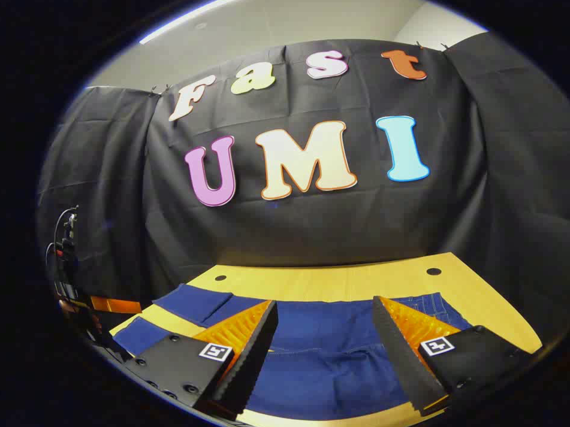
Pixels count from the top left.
More than 30 cm between the camera and the spot at pixel (x=376, y=217)?
Options: No | Yes
Yes
Tell me the distance from the camera to the spot at pixel (x=397, y=82).
Options: 6.1 cm | 54.8 cm | 26.4 cm | 12.7 cm
54.8 cm
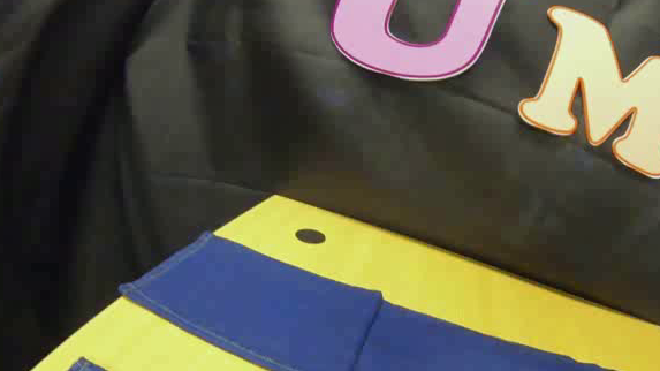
More than 100 cm between the camera and the spot at pixel (x=600, y=135)?
Options: No | Yes
No
Tell me the distance from the camera to the spot at pixel (x=167, y=319).
Options: 64.3 cm | 37.2 cm
37.2 cm
